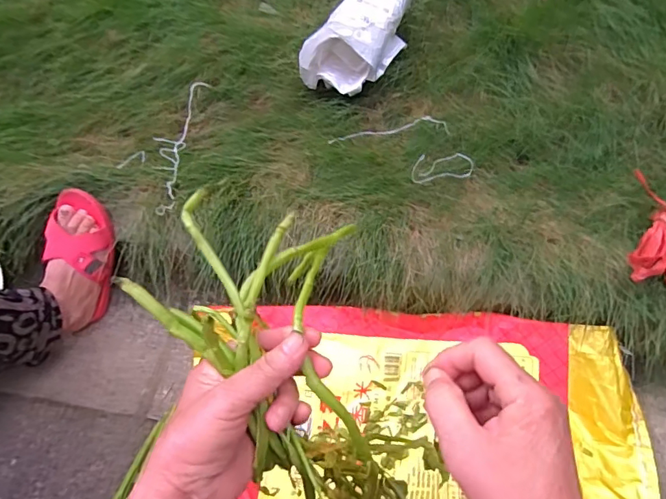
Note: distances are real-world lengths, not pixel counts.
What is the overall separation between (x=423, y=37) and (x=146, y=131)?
601 mm

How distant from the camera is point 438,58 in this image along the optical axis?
3.209 ft

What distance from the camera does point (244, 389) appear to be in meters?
0.301

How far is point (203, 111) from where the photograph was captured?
976 millimetres

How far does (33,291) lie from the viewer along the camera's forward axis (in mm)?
779

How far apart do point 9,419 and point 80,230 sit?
33.4 centimetres

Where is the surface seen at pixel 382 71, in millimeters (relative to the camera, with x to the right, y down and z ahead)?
(102, -358, 960)

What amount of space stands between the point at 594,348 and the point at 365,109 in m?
0.604

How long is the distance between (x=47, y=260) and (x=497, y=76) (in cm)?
88.0

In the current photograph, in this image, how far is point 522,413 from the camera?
0.253 metres

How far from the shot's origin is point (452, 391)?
27.6 centimetres

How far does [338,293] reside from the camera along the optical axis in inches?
30.00

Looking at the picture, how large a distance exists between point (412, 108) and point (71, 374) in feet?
2.594

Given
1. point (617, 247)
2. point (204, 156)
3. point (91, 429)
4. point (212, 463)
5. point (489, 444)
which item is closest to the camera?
point (489, 444)

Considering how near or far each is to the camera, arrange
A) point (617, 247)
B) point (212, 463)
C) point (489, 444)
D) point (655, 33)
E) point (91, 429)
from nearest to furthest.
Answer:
1. point (489, 444)
2. point (212, 463)
3. point (617, 247)
4. point (91, 429)
5. point (655, 33)

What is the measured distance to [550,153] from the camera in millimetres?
864

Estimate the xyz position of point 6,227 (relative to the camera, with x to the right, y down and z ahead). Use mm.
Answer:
(-523, -34, 816)

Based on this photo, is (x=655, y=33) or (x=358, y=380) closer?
(x=358, y=380)

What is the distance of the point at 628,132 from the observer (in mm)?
874

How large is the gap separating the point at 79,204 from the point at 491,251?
658 millimetres

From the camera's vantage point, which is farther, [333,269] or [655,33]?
[655,33]

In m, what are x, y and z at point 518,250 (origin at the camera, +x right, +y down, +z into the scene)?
(0.286, 0.001, 0.710)
